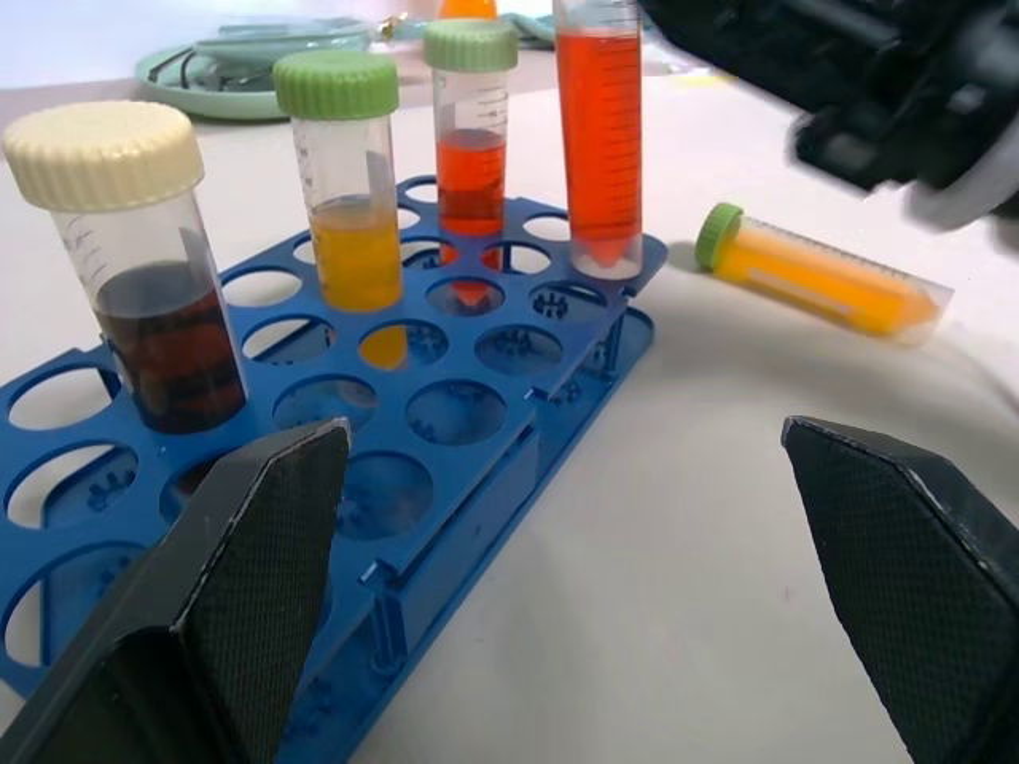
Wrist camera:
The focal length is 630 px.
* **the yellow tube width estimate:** 1.3 in
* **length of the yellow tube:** 4.6 in
